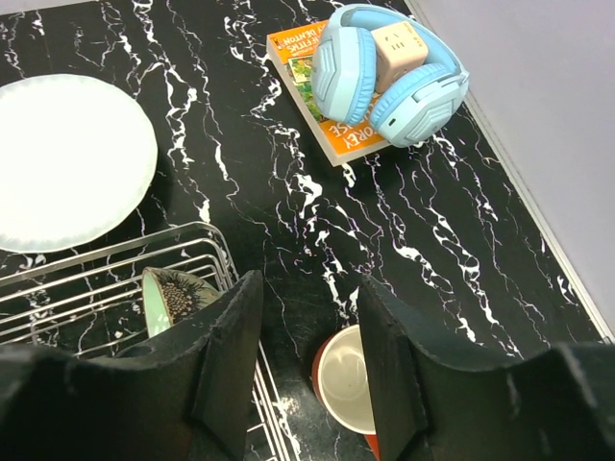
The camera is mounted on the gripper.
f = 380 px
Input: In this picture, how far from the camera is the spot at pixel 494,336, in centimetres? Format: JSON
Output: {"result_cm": 42.4}
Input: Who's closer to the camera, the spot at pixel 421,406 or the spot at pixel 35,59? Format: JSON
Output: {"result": "spot at pixel 421,406"}
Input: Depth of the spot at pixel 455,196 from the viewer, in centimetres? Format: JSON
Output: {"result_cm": 47.7}
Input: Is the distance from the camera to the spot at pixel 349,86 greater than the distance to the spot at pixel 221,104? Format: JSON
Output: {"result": false}
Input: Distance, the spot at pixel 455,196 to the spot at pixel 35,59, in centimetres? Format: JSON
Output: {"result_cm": 55.7}
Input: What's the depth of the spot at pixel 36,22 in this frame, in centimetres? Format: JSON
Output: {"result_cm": 48.3}
